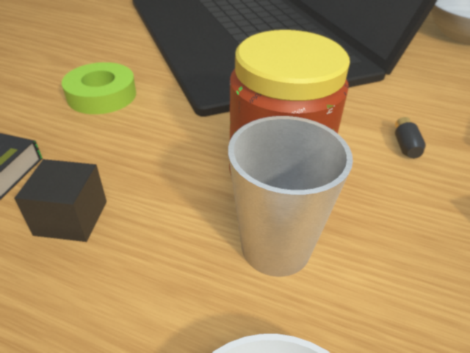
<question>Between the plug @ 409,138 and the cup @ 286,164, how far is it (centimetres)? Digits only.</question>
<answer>14</answer>
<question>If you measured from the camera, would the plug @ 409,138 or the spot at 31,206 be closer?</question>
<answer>spot at 31,206</answer>
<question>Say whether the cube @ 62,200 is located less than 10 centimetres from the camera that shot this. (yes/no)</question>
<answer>no</answer>
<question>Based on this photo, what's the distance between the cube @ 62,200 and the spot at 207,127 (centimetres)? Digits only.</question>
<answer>16</answer>
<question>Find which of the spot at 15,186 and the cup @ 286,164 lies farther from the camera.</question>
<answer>spot at 15,186</answer>
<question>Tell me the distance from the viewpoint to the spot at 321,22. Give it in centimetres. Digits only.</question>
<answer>52</answer>
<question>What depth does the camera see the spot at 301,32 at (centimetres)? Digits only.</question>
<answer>28</answer>
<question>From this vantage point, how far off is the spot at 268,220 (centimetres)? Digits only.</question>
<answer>21</answer>
